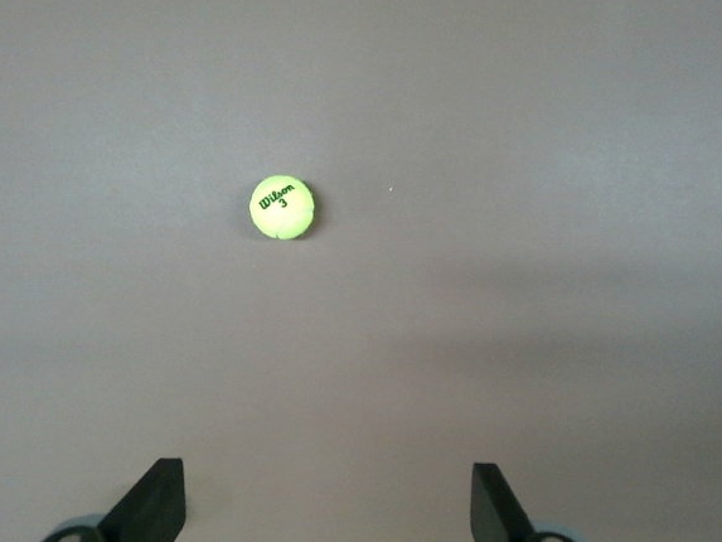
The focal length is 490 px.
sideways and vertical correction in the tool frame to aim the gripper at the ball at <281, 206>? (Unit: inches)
left 3 and up 5
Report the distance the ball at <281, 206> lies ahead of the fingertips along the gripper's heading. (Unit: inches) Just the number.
14
